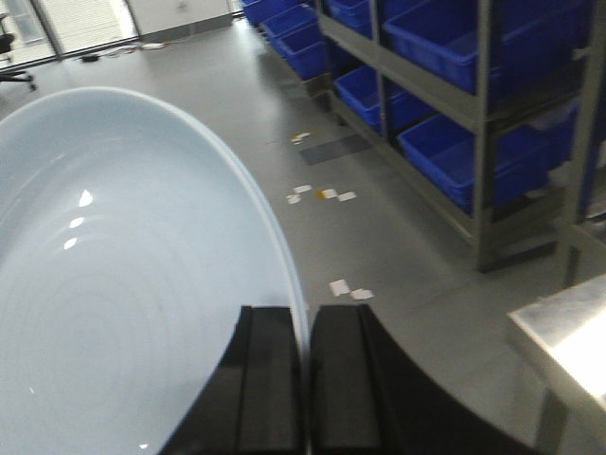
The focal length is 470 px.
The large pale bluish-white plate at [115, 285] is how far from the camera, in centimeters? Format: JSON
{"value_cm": 16.4}
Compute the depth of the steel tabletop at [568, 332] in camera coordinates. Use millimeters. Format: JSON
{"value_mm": 394}
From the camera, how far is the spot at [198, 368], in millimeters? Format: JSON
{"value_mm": 152}
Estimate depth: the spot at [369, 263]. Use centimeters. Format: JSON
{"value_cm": 162.3}
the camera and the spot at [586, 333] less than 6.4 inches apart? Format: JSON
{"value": false}
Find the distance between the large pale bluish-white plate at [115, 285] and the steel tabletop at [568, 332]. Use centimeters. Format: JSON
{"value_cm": 37.0}
